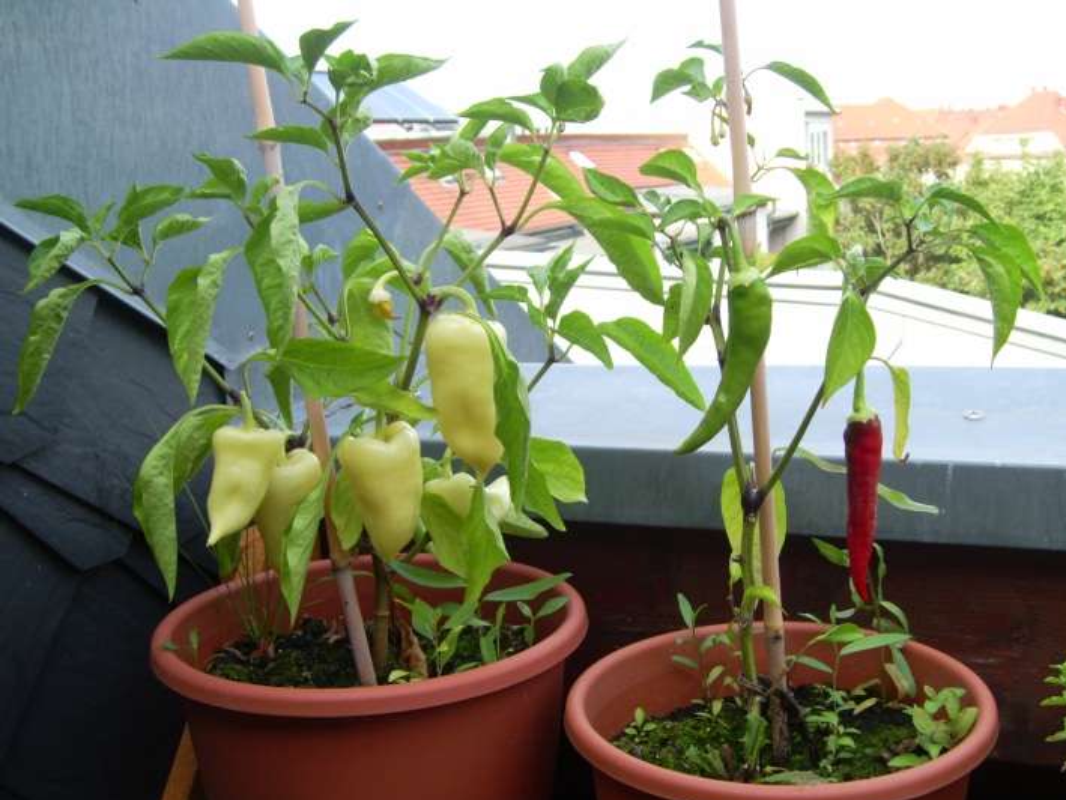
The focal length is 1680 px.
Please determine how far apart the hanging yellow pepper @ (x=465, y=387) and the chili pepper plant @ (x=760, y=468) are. Roughly 0.217m in a straight line.
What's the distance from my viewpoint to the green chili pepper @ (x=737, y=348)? The depth is 1.022m.
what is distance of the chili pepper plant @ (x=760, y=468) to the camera The depth is 1.145m.
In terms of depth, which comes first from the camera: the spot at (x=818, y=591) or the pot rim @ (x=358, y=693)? the pot rim @ (x=358, y=693)
